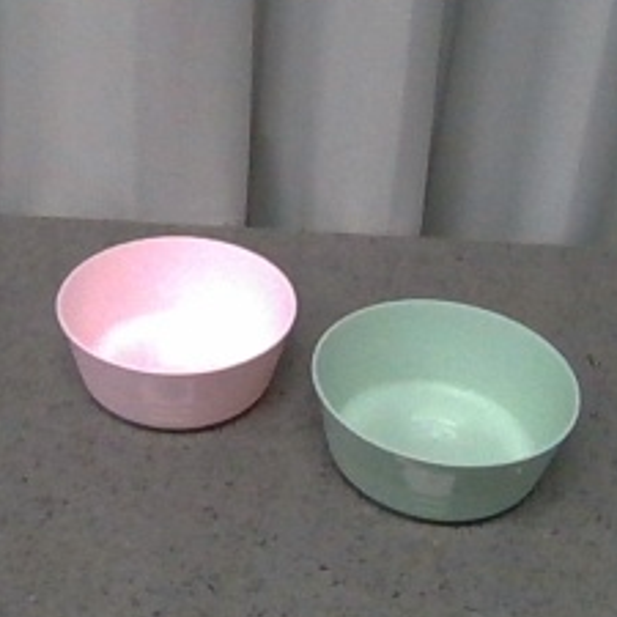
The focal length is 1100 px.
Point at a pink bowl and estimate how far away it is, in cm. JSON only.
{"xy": [174, 319], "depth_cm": 59.8}
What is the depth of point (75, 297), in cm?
56.1
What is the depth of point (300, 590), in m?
0.442
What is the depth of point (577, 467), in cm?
50.4
